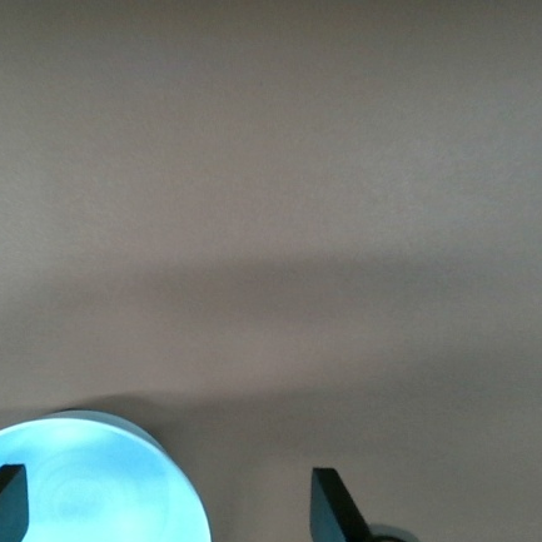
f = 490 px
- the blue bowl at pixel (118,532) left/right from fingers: 3.2 cm left
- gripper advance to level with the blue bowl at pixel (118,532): 6.7 cm
